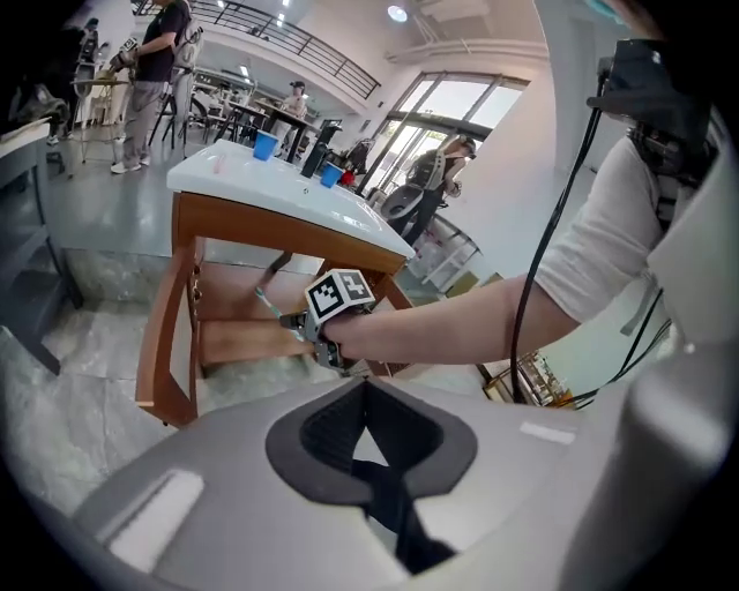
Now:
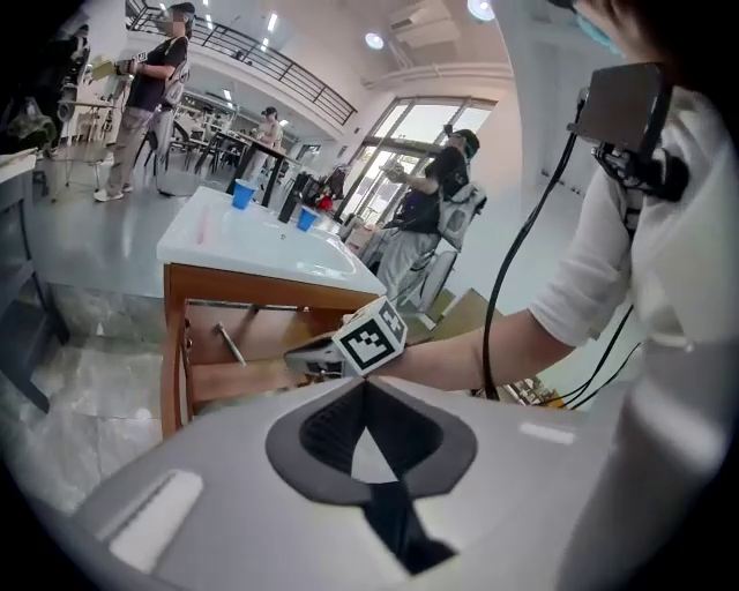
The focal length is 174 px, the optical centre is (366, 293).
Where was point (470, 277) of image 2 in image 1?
[495, 260]
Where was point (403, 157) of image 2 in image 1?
[430, 133]
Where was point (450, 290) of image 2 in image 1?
[474, 273]
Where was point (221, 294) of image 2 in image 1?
[235, 234]
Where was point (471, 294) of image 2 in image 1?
[494, 278]
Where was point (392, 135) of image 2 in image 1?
[417, 110]
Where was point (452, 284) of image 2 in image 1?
[476, 267]
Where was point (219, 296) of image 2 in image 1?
[234, 235]
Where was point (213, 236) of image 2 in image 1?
[230, 171]
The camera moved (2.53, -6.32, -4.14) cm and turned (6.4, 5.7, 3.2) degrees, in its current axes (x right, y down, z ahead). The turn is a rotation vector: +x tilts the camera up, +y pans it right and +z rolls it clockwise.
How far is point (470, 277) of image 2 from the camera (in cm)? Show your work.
In image 1: (495, 260)
Lens distortion: too large to triangulate
Depth ≈ 214.0 cm
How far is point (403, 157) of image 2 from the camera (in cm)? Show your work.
In image 1: (430, 133)
Lens distortion: too large to triangulate
Depth ≈ 336.7 cm
